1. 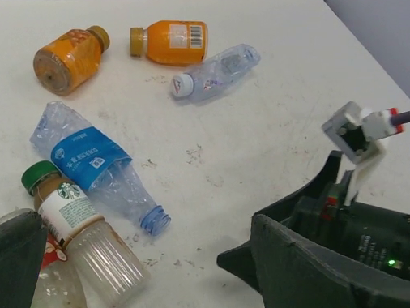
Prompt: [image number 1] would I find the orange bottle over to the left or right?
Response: left

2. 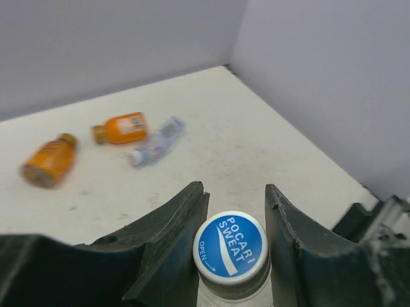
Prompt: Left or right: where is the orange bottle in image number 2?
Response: left

